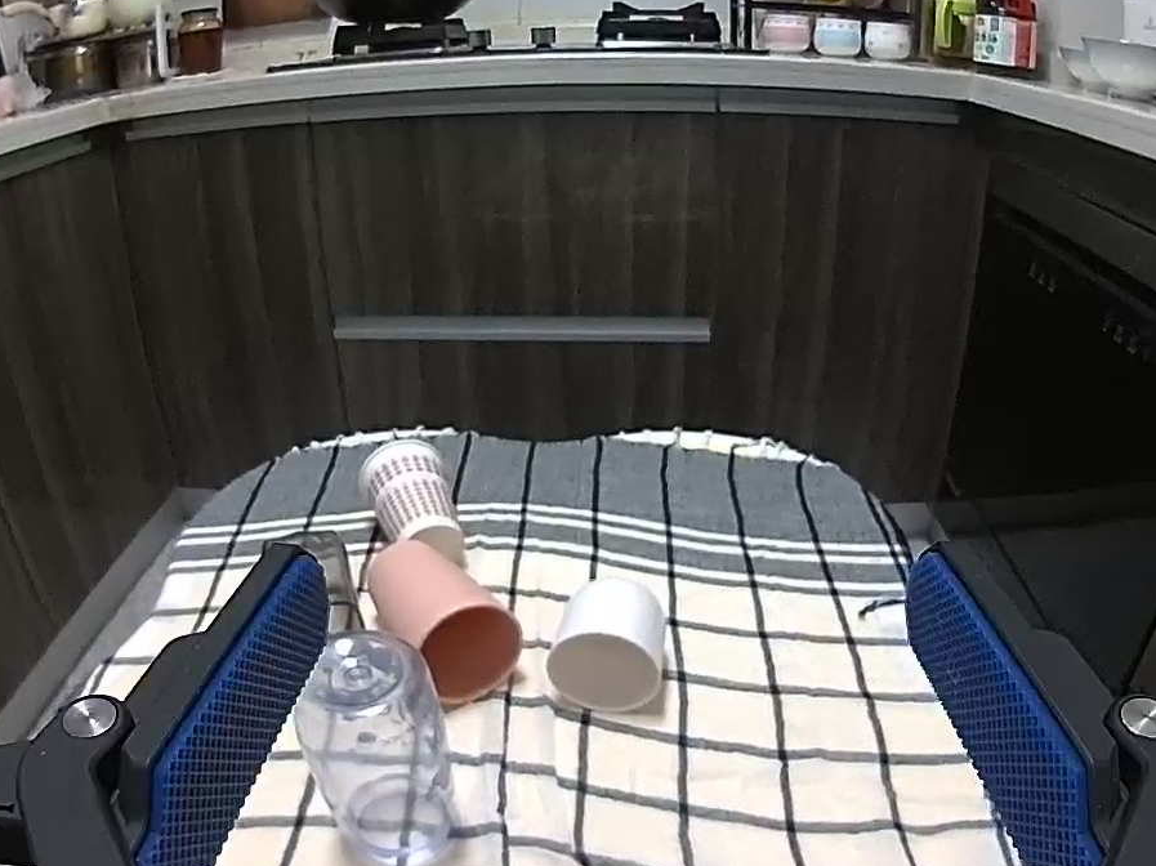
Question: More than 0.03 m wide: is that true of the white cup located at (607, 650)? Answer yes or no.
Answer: yes

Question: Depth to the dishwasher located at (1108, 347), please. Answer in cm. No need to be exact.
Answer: The camera is 75 cm from the dishwasher located at (1108, 347).

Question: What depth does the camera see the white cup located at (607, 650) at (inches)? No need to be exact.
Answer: Depth: 17 in.

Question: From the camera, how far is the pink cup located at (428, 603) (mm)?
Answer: The depth is 449 mm.

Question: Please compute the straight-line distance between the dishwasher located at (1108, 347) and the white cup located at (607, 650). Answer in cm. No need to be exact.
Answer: That's roughly 65 cm.

